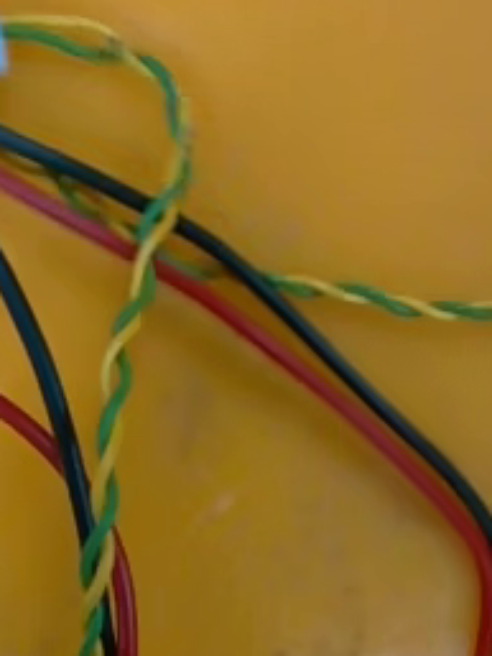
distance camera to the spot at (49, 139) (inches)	4.0
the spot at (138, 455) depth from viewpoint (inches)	4.4
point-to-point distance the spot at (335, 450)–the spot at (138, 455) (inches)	0.9
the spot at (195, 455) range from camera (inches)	4.4
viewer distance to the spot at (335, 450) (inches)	4.5
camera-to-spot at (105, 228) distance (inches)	4.1
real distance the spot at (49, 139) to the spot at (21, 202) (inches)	0.3
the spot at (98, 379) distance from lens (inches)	4.3
